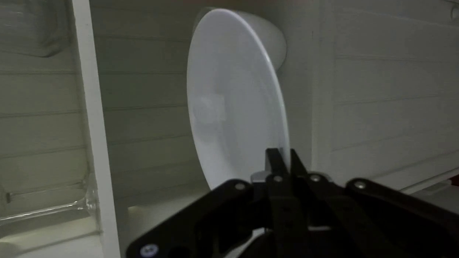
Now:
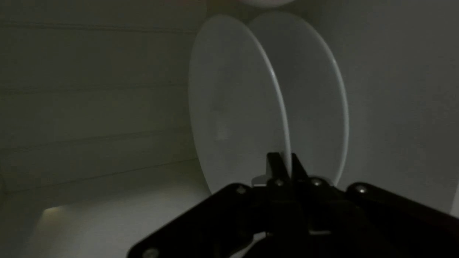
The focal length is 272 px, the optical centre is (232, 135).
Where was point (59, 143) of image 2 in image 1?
[129, 172]
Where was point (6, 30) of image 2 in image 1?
[110, 113]
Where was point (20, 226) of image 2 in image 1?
[119, 215]
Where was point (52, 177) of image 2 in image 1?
[124, 193]
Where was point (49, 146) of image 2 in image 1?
[124, 174]
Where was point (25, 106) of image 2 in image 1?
[114, 152]
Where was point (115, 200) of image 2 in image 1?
[163, 203]
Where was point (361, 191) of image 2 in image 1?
on the gripper
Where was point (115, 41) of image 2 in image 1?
[161, 113]
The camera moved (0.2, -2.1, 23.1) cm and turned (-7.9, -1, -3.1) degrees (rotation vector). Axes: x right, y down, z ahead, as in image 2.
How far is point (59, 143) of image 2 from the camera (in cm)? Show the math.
In image 1: (129, 172)
Lens distortion: small
With the camera's turn undone = (129, 172) rotated by (7.9, 1, 3.1) degrees = (134, 129)
Disparity in x = 134 - 59 = 75 px
Pixels from centre = 134 - 232 = -98 px
Depth = (focal length · move right - pixels from centre · move ahead) / disparity = (272 · 0.2 - (-98) · 23.1) / 75 = (54.4 - (-2263.8)) / 75 = 2318.2 / 75 = 30.9 cm
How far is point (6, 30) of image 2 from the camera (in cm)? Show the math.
In image 1: (110, 113)
Lens distortion: small
With the camera's turn undone = (110, 113) rotated by (7.9, 1, 3.1) degrees = (115, 68)
Disparity in x = 115 - 6 = 109 px
Pixels from centre = 115 - 232 = -117 px
Depth = (focal length · move right - pixels from centre · move ahead) / disparity = (272 · 0.2 - (-117) · 23.1) / 109 = (54.4 - (-2702.7)) / 109 = 2757.1 / 109 = 25.3 cm
